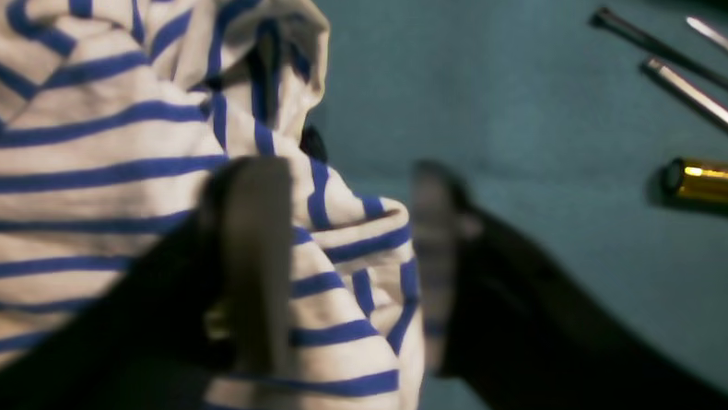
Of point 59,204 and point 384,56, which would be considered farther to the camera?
point 384,56

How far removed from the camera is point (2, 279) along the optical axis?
158mm

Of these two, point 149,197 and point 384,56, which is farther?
point 384,56

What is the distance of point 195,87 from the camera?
0.176 meters

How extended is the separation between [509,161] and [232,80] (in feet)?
0.353

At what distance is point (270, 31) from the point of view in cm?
17.4

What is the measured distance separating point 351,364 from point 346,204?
5.2 cm

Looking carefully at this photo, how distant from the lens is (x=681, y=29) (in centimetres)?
19.3

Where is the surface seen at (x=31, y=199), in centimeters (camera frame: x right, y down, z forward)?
(-10.3, -0.2, 15.4)

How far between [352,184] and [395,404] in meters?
0.081

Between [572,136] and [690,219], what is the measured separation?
0.053 meters

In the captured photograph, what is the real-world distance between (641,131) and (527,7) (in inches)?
2.47

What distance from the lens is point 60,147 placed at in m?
0.153

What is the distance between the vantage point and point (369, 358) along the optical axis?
15.5 cm

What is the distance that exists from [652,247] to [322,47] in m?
0.140

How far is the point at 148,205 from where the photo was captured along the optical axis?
14.7 cm

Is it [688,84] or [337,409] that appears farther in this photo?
[688,84]

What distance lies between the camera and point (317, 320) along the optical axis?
156 millimetres

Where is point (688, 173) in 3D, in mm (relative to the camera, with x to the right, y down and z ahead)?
(114, -11, 180)

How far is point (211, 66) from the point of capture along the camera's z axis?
0.557 feet

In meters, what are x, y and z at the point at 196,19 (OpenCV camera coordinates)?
(-0.052, -0.058, 0.158)
